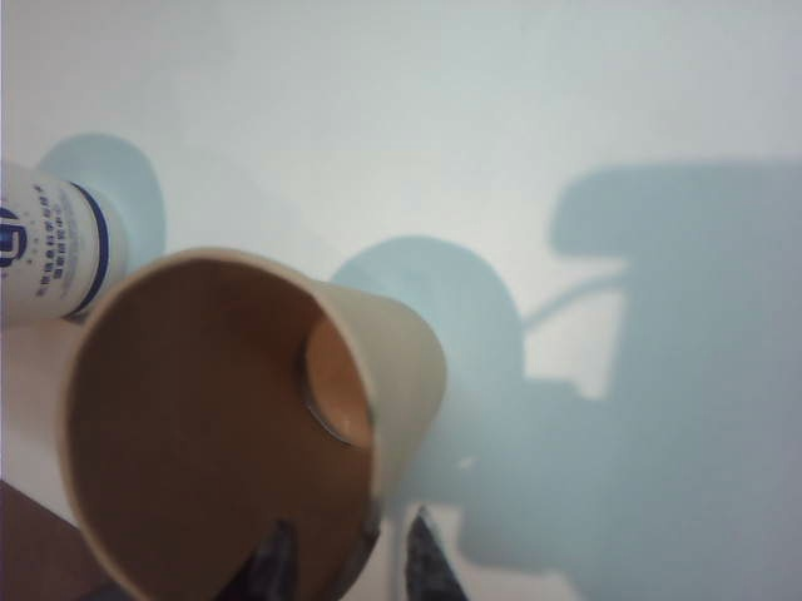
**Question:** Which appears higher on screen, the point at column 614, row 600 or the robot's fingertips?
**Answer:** the robot's fingertips

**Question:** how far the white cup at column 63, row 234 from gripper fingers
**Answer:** 156mm

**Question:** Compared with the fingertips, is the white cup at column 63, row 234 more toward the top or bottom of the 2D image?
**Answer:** top

